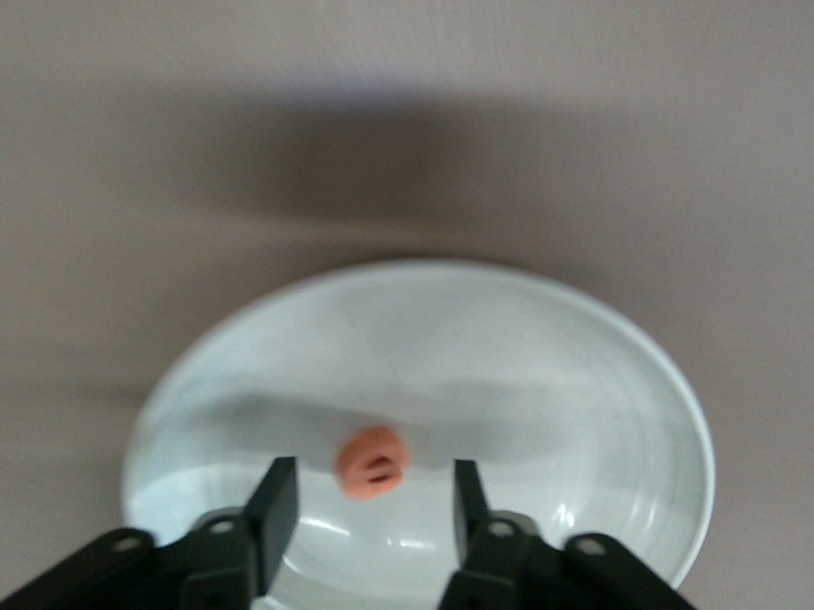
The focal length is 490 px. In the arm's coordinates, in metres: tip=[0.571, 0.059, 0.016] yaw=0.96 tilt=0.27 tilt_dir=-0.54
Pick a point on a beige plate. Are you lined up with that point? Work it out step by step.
Beige plate: pixel (609, 381)
Going straight down, the gripper lands at: (378, 473)
Error right in the image ≈ 0.079 m
Error up in the image ≈ 0.031 m
Image right, in the arm's axes = (cos(yaw), sin(yaw)) = (cos(0.96), sin(0.96)) = (0.574, 0.819)
Image up, in the arm's axes = (-sin(yaw), cos(yaw)) = (-0.819, 0.574)
Move = error right * image right + error up * image up = 0.079 * (0.574, 0.819) + 0.031 * (-0.819, 0.574) = (0.020, 0.082) m
Goal = tip + move = (0.571, 0.059) + (0.020, 0.082) = (0.591, 0.141) m
Distance to move = sqrt(0.020^2 + 0.082^2) = 0.084 m
Lined up (within 0.02 m)? 0.084 >= 0.02, so no
